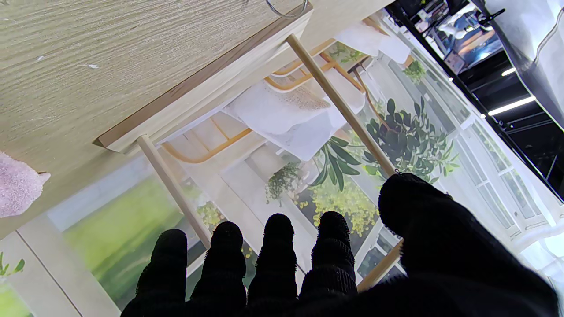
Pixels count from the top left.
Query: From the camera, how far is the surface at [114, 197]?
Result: 16.7 in
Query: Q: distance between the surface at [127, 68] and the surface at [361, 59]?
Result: 24.7 in
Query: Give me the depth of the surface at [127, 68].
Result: 8.6 in
